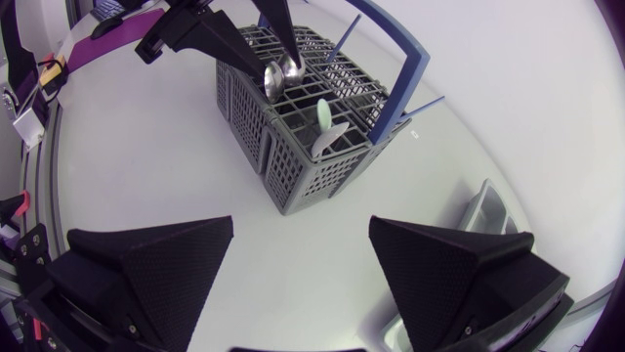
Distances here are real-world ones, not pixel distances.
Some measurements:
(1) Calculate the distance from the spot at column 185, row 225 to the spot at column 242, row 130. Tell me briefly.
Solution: Roughly 0.202 m in a straight line.
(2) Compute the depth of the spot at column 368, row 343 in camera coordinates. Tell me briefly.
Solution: Approximately 0.189 m.
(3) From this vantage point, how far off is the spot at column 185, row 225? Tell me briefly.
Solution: Close to 0.069 m.
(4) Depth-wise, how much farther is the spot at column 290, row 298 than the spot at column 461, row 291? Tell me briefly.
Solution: Estimated 0.166 m.
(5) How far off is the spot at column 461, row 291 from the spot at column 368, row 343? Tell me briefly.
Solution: 0.233 m or so.
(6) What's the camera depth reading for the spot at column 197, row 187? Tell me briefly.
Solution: About 0.247 m from the camera.
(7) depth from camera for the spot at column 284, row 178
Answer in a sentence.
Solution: It's 0.207 m away.
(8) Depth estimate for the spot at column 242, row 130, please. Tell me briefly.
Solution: About 0.258 m from the camera.
